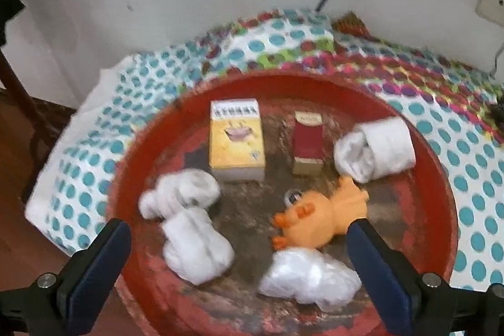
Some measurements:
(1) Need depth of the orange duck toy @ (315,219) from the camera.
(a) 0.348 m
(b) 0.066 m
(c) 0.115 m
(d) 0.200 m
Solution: d
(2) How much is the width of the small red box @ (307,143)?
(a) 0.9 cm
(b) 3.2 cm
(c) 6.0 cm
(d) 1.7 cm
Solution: b
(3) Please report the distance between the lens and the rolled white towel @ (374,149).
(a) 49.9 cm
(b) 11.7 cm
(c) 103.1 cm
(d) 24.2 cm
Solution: d
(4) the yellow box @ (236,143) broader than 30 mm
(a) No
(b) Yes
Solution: b
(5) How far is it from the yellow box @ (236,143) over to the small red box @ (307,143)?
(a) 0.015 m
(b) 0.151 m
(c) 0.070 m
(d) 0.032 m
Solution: c
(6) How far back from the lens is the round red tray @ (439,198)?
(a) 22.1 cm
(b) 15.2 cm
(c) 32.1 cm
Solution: a
